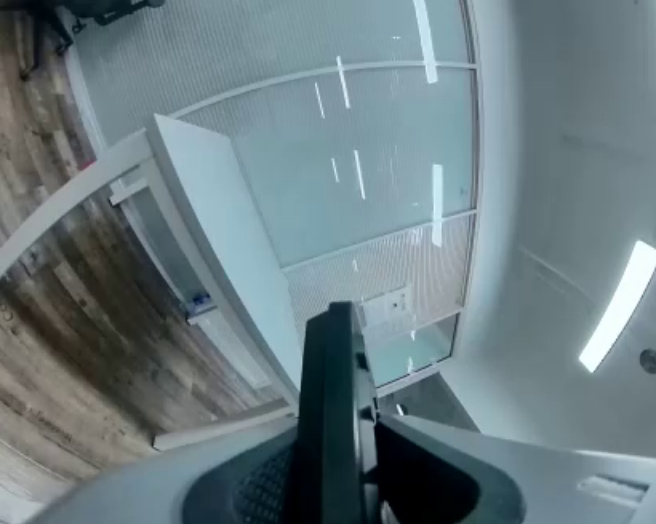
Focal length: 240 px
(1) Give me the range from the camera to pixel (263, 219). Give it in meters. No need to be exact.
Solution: 1.46 meters.
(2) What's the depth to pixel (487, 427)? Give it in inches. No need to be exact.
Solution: 74 inches.
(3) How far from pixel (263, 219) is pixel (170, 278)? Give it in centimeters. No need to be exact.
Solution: 71 centimeters.
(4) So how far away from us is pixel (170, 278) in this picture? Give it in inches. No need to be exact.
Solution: 56 inches.
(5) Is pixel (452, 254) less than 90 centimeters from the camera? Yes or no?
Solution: No.
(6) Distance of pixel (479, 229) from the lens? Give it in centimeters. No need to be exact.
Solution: 174 centimeters.
